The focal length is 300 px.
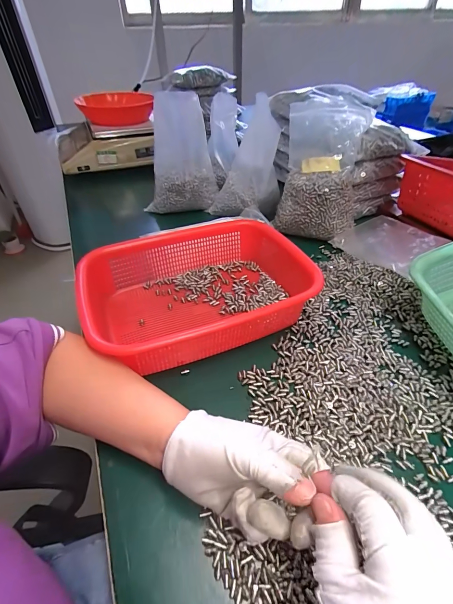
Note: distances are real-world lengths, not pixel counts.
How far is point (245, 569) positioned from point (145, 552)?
7.7 cm

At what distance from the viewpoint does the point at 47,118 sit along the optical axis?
1.979 metres

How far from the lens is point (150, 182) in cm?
87.4

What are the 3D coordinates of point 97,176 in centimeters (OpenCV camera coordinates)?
(-37.2, -36.1, 87.1)

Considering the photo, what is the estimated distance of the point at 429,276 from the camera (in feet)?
1.257

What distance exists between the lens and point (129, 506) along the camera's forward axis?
0.258m

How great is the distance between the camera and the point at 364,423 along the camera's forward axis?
30.3cm

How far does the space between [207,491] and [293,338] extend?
219mm

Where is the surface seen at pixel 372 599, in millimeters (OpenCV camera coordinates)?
(68, 139, 141)

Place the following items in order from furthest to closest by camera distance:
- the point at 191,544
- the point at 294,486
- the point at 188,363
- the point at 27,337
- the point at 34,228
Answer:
the point at 34,228, the point at 188,363, the point at 27,337, the point at 191,544, the point at 294,486

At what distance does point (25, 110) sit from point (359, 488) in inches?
102.57

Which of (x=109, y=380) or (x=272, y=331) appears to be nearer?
(x=109, y=380)

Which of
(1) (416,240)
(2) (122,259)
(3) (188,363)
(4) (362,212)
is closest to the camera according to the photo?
(3) (188,363)

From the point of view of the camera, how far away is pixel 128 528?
24.6cm

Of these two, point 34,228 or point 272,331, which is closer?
point 272,331

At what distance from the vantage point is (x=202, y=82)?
1.090 metres

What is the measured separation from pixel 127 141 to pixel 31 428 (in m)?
0.824

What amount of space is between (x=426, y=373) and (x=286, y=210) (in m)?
0.353

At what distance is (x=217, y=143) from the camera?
0.716 metres

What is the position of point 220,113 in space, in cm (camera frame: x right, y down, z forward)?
(-1.1, -38.5, 62.0)

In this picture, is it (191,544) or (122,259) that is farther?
(122,259)

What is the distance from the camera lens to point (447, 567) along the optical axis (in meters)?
0.164

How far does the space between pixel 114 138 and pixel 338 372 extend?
0.857 m
